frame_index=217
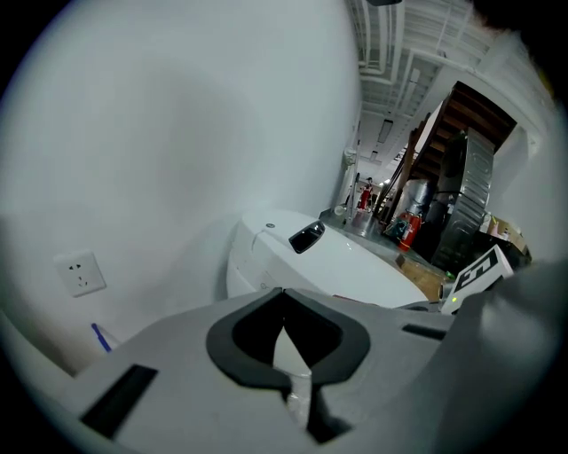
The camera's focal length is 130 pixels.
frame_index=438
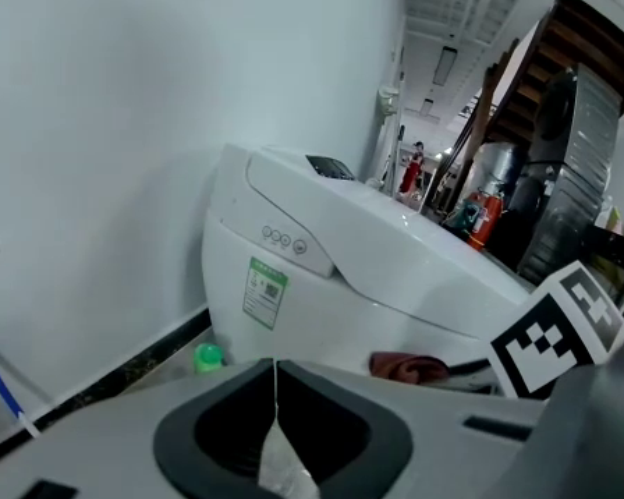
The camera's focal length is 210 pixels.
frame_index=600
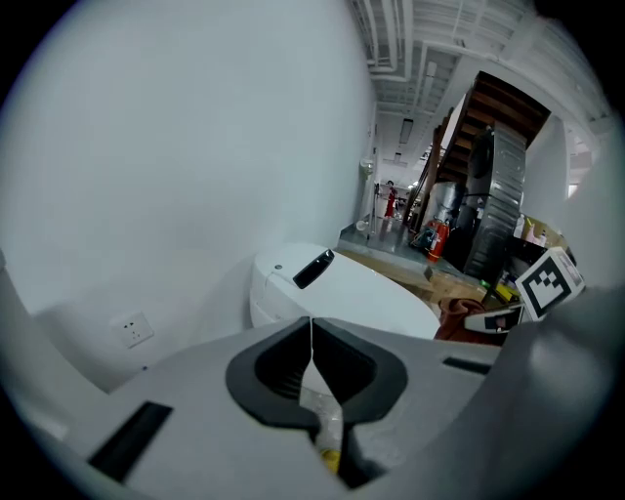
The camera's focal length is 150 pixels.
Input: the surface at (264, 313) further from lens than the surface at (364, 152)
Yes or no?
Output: no
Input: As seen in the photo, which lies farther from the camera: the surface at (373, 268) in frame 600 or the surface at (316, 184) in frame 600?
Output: the surface at (373, 268) in frame 600
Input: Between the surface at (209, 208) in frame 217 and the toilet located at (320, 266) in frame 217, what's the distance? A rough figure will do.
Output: 30cm
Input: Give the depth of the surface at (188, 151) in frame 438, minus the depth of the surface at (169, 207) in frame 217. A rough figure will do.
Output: 8cm
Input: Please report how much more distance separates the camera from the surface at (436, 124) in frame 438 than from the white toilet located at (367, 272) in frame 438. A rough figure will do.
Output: 396cm
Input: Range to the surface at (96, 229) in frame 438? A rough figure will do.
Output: 20cm
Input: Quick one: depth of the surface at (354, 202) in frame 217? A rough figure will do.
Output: 163cm
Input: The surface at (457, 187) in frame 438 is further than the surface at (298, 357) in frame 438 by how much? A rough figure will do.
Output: 235cm
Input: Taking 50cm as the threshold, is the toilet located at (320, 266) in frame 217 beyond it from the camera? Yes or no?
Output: no
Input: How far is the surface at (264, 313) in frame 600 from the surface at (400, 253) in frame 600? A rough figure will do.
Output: 155cm
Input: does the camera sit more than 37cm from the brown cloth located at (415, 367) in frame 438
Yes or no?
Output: no
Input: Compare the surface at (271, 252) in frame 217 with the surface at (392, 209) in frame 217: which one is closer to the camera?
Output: the surface at (271, 252) in frame 217
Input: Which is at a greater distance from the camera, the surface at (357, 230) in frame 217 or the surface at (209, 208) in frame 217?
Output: the surface at (357, 230) in frame 217
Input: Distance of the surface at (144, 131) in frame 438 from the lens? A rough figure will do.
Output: 22cm
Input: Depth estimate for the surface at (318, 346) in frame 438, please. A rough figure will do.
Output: 27cm
